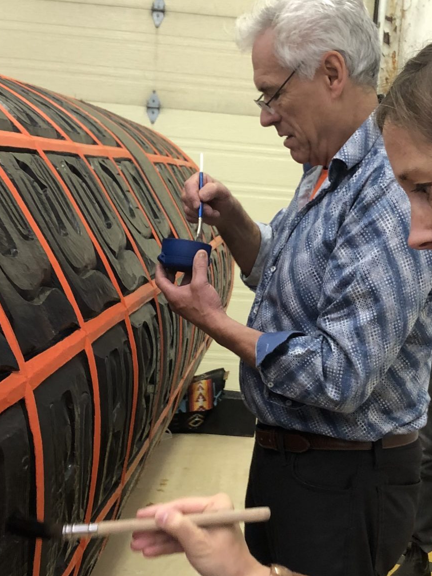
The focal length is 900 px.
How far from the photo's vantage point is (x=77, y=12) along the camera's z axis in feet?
16.2

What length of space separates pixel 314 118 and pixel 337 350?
1.53 ft

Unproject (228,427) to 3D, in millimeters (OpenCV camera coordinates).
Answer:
(48, 521, 3328)

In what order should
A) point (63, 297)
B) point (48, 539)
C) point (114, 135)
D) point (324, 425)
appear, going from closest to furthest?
point (48, 539) < point (63, 297) < point (324, 425) < point (114, 135)

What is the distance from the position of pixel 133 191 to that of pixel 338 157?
29.2 inches

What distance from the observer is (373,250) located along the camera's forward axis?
1.43 metres

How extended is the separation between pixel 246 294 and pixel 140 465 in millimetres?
3151

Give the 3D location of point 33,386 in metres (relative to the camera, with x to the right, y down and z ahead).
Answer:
(-0.21, 0.12, 1.05)

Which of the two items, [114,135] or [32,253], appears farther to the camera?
[114,135]

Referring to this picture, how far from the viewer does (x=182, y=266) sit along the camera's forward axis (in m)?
1.70

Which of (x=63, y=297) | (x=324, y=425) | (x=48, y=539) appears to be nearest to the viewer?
(x=48, y=539)

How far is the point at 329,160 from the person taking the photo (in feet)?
5.45

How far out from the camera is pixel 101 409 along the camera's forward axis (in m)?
1.34

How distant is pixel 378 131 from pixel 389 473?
0.59 m

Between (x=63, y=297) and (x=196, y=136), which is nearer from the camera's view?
(x=63, y=297)

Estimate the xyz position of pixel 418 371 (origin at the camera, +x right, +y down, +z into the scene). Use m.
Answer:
(0.35, 0.15, 1.55)

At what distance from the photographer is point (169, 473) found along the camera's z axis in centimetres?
281

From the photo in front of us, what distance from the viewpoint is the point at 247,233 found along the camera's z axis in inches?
81.5

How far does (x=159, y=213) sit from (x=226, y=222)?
1.02 feet

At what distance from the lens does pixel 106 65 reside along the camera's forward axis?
4.98m

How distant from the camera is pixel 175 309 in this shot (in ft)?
5.52

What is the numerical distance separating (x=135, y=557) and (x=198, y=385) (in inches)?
48.2

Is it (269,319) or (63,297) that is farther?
(269,319)
